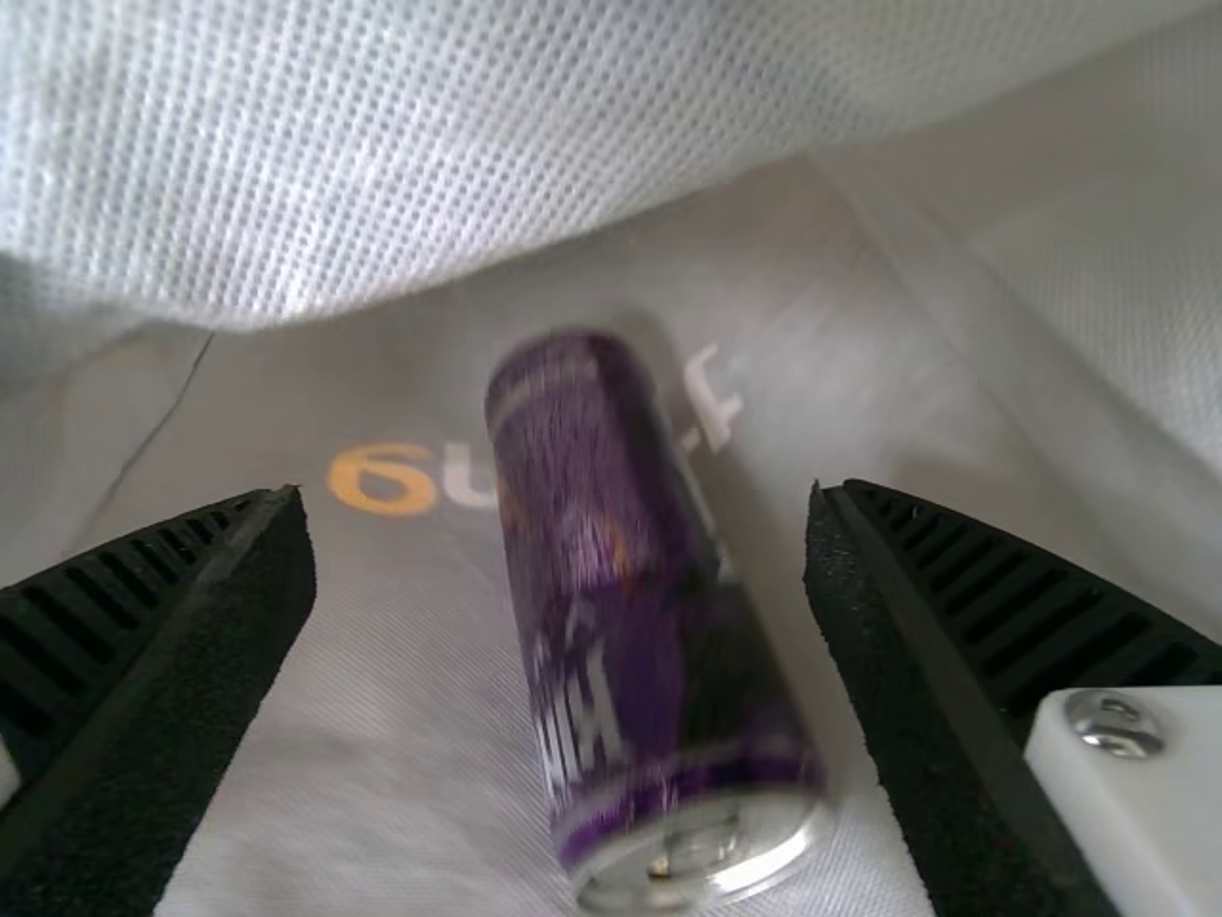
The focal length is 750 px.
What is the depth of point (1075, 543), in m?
0.228
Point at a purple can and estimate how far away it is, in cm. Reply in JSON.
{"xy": [621, 593], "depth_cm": 15.7}
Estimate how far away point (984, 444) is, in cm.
25.0
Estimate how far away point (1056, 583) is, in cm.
8.4
